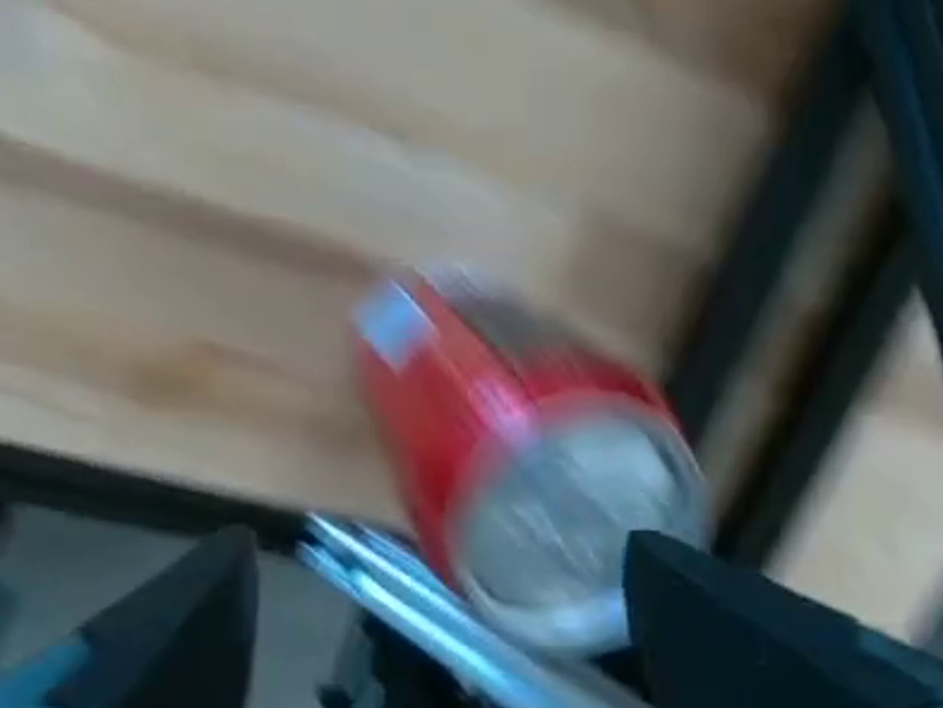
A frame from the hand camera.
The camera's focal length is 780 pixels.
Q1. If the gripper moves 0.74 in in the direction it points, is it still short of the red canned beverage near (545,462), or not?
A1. yes

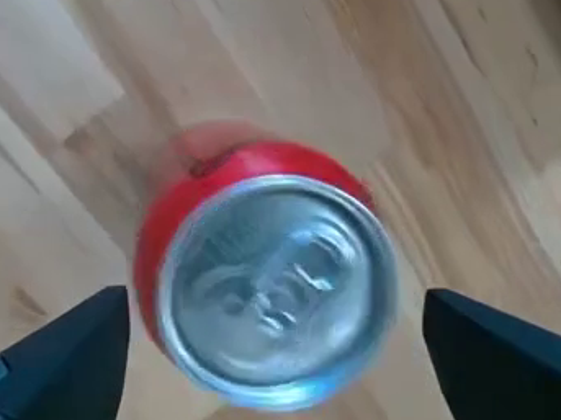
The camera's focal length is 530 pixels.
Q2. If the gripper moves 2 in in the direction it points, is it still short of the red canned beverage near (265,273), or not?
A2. no

